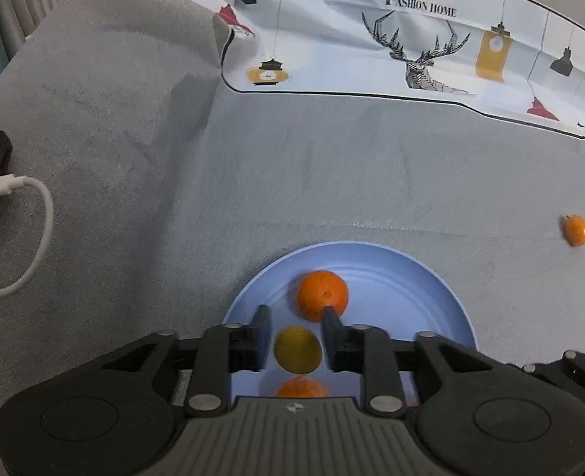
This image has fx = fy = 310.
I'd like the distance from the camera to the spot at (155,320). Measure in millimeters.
211 mm

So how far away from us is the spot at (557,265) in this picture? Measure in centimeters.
25.7 cm

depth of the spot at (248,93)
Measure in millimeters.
367 mm

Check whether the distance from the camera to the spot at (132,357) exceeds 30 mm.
yes

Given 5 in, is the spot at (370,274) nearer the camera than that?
no

